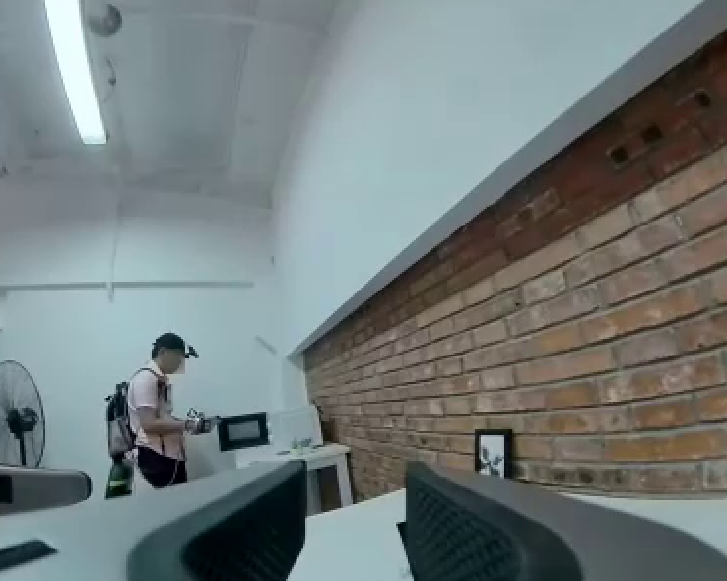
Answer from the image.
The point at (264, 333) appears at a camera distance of 245.6 cm.
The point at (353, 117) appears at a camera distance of 117.6 cm.
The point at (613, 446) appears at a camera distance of 41.7 cm.
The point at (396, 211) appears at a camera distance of 88.6 cm.
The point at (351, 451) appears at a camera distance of 147.8 cm.
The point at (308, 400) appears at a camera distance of 225.8 cm.
